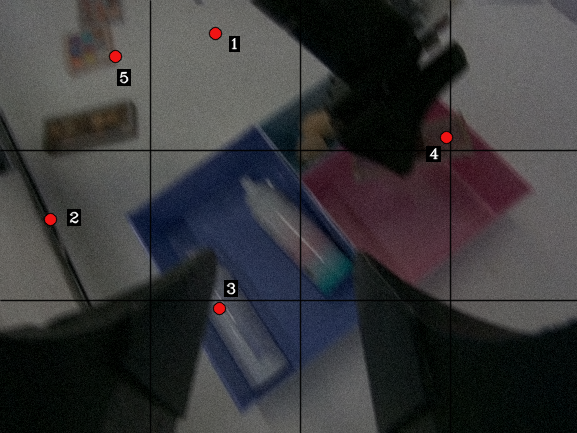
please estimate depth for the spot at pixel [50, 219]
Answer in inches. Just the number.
18.1
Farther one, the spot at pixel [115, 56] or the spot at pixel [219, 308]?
spot at pixel [115, 56]
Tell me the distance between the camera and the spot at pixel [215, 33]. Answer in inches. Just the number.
19.9
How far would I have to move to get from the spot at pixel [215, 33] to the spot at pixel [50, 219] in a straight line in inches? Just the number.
13.4
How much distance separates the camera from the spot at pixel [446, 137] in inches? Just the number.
12.0
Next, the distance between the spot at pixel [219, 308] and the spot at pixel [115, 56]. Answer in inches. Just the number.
16.1
